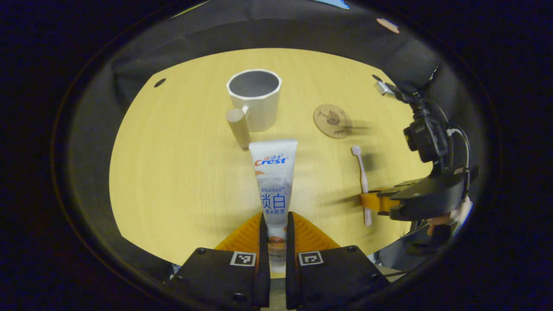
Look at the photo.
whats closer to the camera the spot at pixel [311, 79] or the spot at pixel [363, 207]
The spot at pixel [363, 207]
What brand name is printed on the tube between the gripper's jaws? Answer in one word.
Crest
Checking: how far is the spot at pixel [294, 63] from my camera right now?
~36.4 cm
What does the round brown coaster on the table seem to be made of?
It seems to be made of wood or cork.
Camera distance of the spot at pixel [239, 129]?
~17.6 cm
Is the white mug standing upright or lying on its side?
The mug is standing upright.
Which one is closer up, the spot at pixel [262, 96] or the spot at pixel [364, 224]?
The spot at pixel [262, 96]
